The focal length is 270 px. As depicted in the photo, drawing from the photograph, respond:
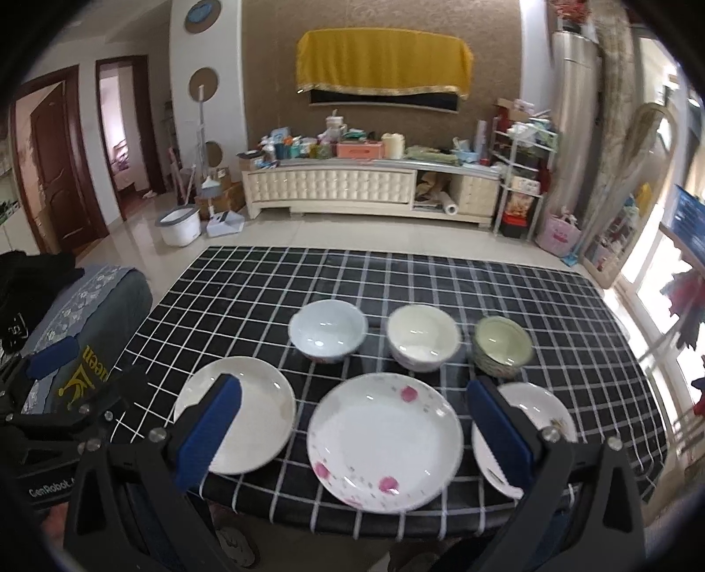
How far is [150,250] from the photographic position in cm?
151.8

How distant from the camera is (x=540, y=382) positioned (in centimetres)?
34.6

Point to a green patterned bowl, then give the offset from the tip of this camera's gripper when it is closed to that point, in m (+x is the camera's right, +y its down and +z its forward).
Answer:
(502, 346), offset (0.245, 0.042, 0.261)

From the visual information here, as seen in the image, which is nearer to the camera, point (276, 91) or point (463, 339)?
point (463, 339)

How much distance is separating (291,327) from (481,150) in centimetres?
184.1

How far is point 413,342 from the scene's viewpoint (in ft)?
1.34

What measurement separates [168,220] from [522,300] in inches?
73.19

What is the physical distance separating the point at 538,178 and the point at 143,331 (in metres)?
1.99

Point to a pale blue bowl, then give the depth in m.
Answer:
(328, 337), 0.407 m

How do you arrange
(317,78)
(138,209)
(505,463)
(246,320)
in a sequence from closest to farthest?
(505,463)
(246,320)
(317,78)
(138,209)

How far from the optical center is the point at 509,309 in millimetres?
476

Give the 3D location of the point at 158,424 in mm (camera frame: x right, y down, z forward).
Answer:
(-287, 186, 289)

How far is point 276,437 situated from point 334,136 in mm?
1591

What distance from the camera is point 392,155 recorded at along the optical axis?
141.5cm

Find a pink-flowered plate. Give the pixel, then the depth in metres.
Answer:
[386, 442], 0.295 metres

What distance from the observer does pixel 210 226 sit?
151.3cm

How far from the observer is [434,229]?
1.60 m

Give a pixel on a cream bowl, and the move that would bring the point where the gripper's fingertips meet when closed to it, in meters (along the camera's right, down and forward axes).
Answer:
(423,337), offset (0.109, 0.024, 0.279)

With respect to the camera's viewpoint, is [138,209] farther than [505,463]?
Yes

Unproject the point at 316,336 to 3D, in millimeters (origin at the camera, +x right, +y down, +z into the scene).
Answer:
(-56, 58, 404)

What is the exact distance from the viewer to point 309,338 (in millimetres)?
396
